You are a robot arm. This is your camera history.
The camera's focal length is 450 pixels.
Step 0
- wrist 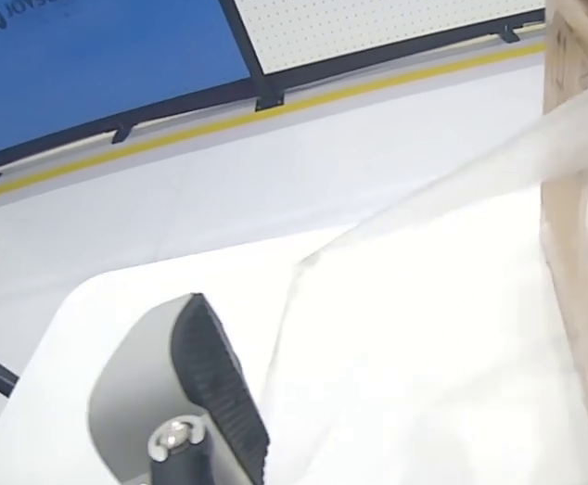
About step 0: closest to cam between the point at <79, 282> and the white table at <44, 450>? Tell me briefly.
Closer: the white table at <44, 450>

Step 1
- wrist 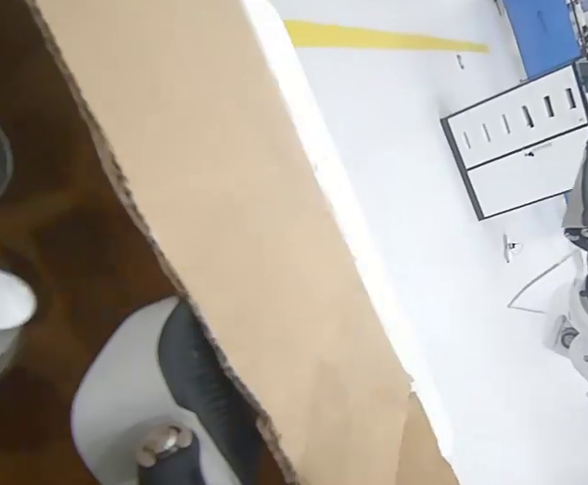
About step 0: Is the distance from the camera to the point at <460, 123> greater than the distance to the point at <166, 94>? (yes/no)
no

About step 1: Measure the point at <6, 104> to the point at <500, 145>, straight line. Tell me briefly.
Straight line: 2.84 m.

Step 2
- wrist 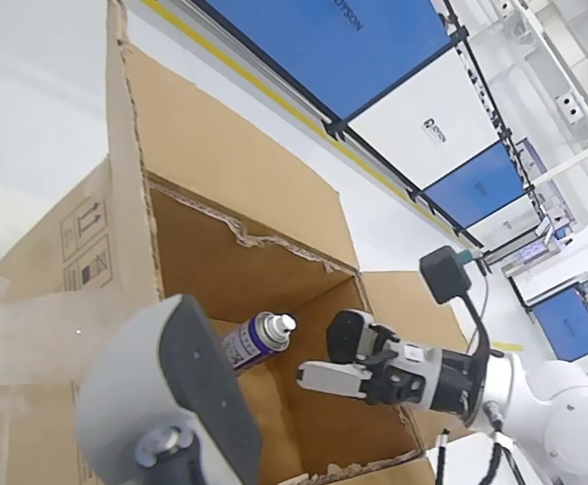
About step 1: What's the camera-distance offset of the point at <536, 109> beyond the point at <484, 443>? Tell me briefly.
Something like 0.46 m.

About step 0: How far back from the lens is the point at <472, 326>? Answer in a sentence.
That's 0.25 m.

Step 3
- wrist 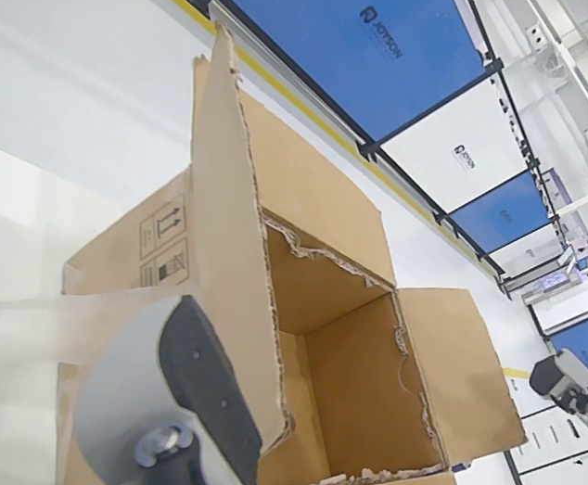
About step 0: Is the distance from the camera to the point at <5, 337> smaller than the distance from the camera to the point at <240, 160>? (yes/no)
yes

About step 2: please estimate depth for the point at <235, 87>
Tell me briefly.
Maybe 2.48 m.

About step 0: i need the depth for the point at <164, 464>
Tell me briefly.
Somewhere near 0.08 m.

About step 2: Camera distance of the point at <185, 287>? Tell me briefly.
Around 0.47 m.

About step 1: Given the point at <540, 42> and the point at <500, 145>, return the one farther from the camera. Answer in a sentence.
The point at <540, 42> is the more distant one.

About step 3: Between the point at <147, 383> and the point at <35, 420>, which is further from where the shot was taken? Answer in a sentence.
The point at <35, 420> is the farther one.

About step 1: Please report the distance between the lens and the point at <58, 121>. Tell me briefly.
0.28 m, roughly.

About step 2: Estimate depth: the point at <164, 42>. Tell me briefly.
Roughly 2.17 m.

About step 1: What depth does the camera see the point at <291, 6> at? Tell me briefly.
Looks like 1.84 m.

